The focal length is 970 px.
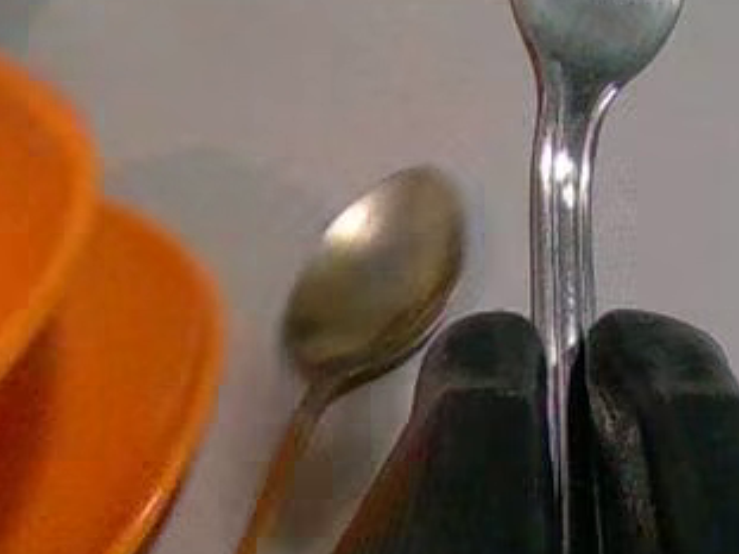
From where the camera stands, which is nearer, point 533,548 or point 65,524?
point 533,548

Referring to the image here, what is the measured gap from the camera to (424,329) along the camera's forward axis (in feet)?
0.703

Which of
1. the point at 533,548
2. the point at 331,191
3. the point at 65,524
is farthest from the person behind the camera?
the point at 331,191

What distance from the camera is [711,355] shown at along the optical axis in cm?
8.0

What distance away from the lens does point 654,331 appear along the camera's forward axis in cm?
8.5

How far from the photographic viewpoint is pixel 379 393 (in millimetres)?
208

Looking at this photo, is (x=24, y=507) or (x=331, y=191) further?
(x=331, y=191)

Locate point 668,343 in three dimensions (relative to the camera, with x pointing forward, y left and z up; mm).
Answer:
(82, -26, -6)

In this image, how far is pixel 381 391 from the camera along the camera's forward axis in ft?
0.684

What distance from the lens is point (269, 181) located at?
28.5 centimetres

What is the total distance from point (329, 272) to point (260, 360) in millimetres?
26

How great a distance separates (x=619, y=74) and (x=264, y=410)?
0.125 m

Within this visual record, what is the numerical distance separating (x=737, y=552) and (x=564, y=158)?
63 millimetres

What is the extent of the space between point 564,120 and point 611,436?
0.166 ft

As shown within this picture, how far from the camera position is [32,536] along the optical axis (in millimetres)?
201

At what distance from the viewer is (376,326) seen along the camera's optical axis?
21.5 centimetres

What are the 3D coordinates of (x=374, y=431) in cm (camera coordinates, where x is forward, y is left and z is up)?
(20.0, -0.1, -3.2)
